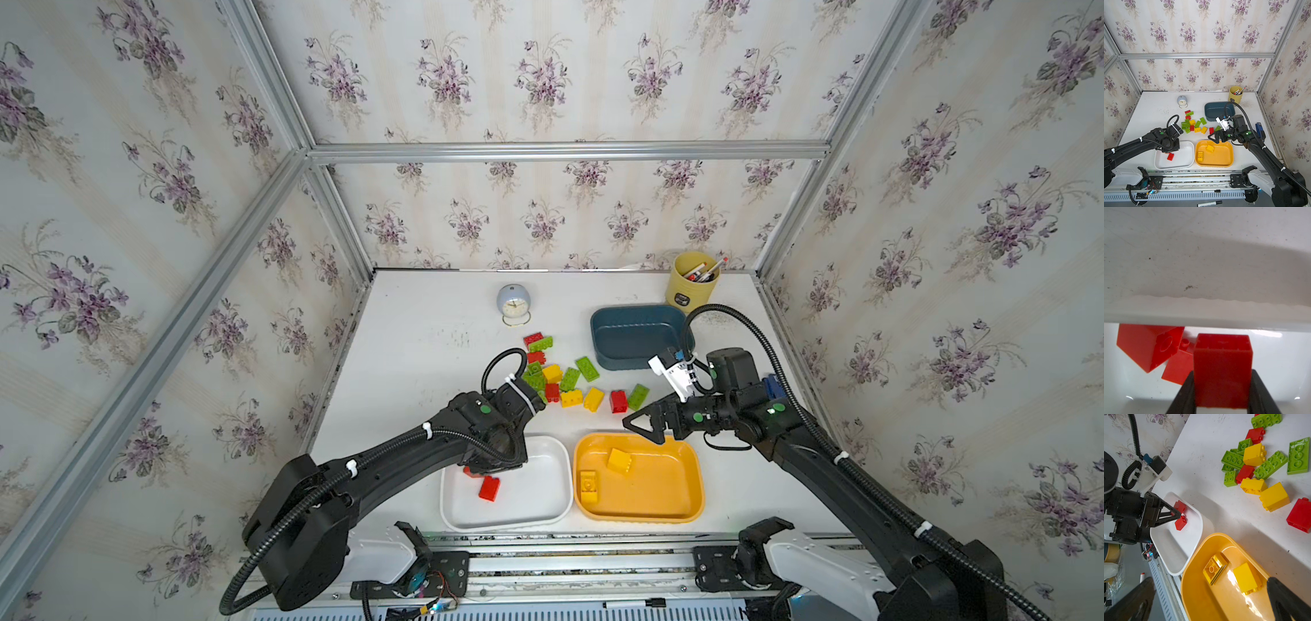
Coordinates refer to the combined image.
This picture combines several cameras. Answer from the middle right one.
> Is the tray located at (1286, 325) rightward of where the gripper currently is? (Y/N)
Y
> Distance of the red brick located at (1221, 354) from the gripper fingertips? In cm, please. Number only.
2.8
